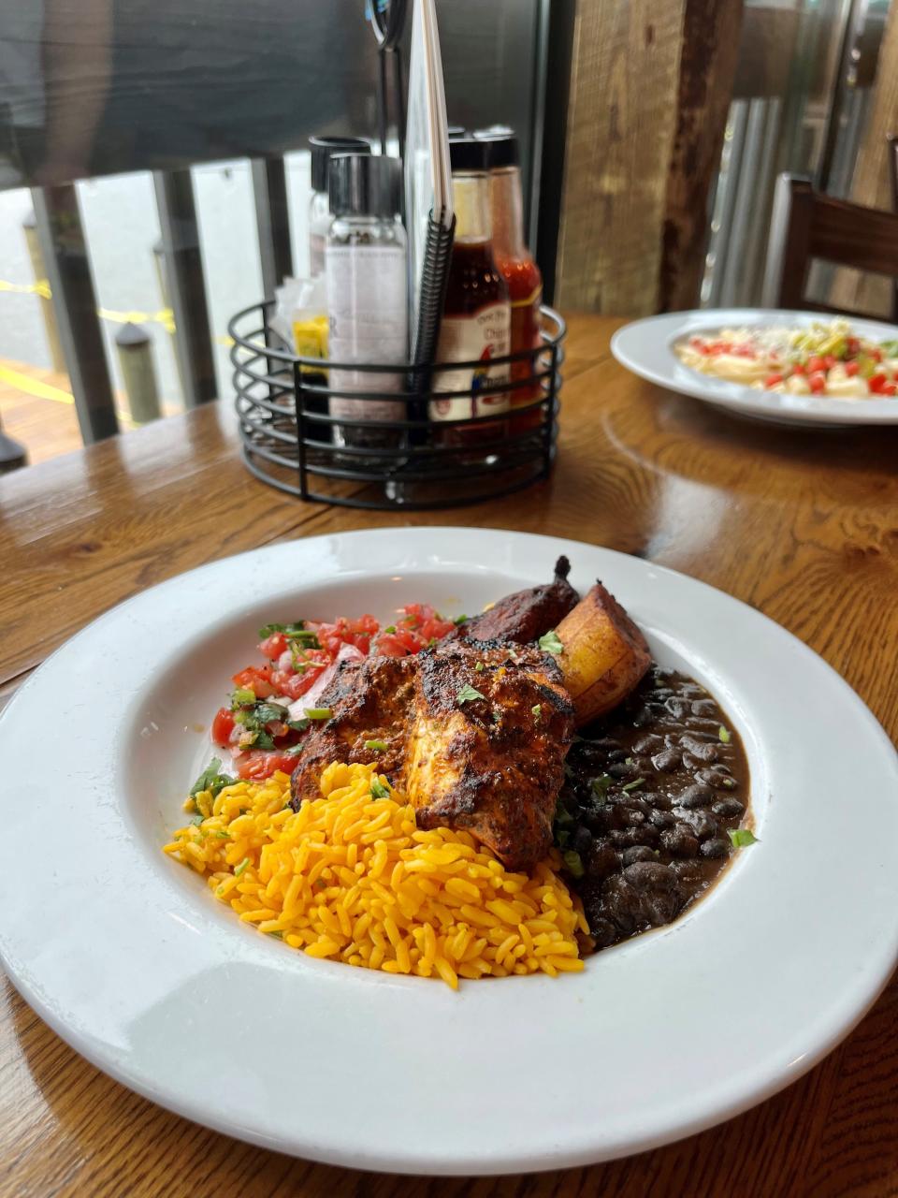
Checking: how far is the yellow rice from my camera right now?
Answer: About 16.4 inches from the camera.
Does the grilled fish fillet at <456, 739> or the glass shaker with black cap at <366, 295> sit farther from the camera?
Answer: The glass shaker with black cap is farther.
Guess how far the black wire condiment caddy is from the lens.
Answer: Depth: 27.2 inches.
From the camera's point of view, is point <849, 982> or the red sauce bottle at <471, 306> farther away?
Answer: The red sauce bottle at <471, 306> sits farther back.
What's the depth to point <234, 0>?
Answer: Estimated at 31.9 inches.
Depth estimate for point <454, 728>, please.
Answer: 17.6 inches.
